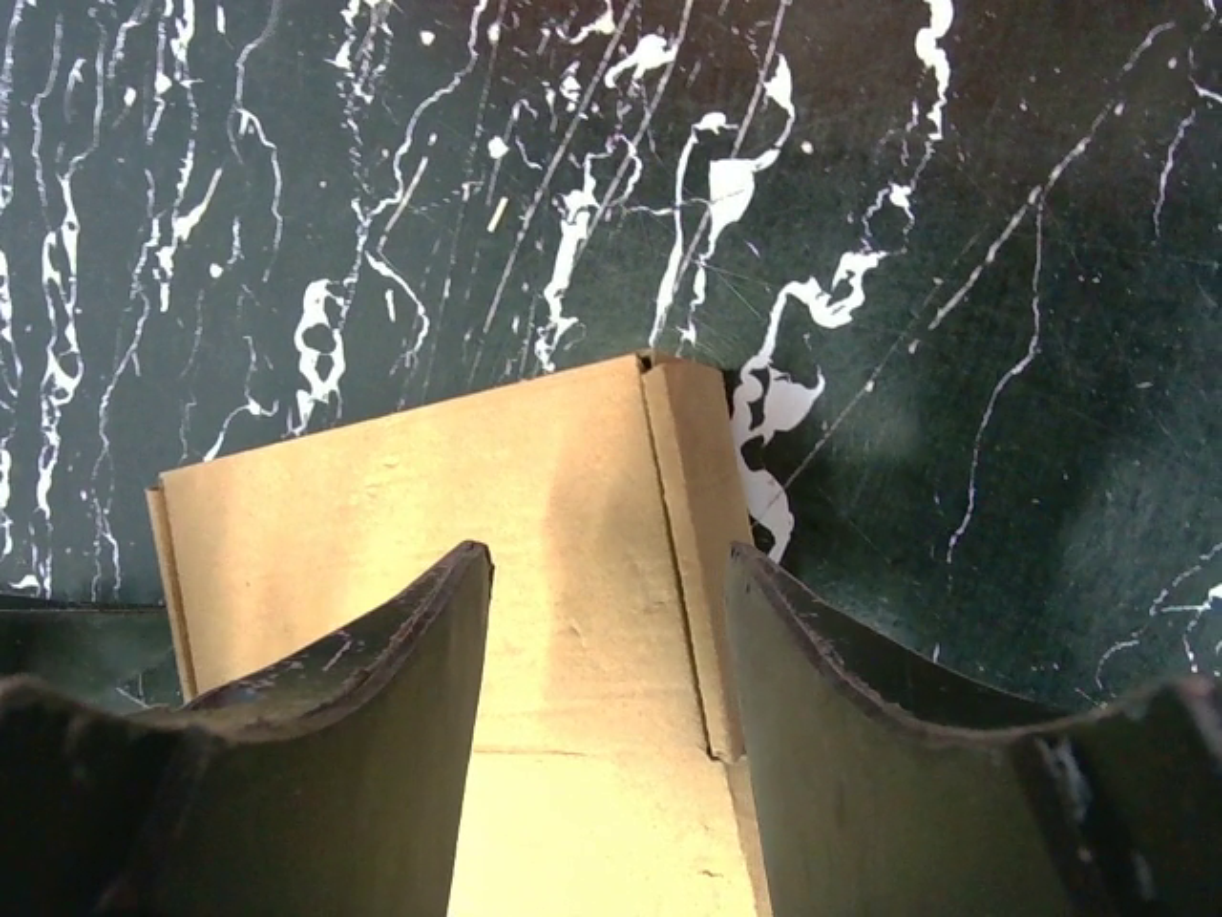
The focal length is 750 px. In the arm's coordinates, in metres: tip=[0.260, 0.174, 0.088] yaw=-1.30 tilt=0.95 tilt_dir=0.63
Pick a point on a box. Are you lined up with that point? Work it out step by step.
Box: pixel (596, 472)
Where the gripper would land, going straight down: (652, 552)
Gap right in the picture ≈ -0.014 m
Gap up in the picture ≈ 0.018 m
Picture right, in the arm's axes = (cos(yaw), sin(yaw)) = (cos(-1.30), sin(-1.30)) = (0.267, -0.964)
Picture up, in the arm's axes = (-sin(yaw), cos(yaw)) = (0.964, 0.267)
Move = gap right × picture right + gap up × picture up = -0.014 × (0.267, -0.964) + 0.018 × (0.964, 0.267) = (0.014, 0.018) m
New position = tip + move = (0.260, 0.174) + (0.014, 0.018) = (0.274, 0.192) m
Length of the move = √(0.014² + 0.018²) = 0.023 m
Lined up (within 0.02 m)? 0.023 ≥ 0.02, so no
